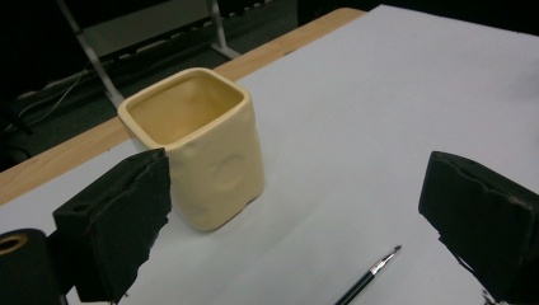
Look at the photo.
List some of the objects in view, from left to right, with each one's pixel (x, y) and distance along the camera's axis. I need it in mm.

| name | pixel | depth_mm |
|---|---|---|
| yellow ceramic cup | [204, 121] | 270 |
| black pen | [369, 276] | 210 |

